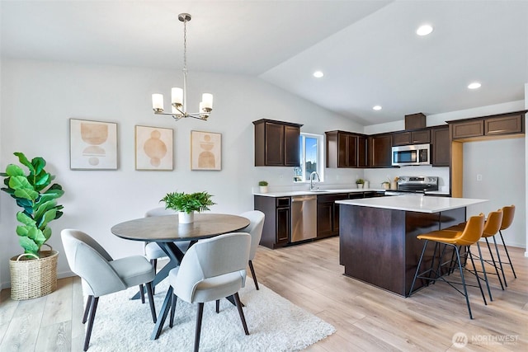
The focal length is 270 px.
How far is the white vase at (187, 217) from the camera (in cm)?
244.9
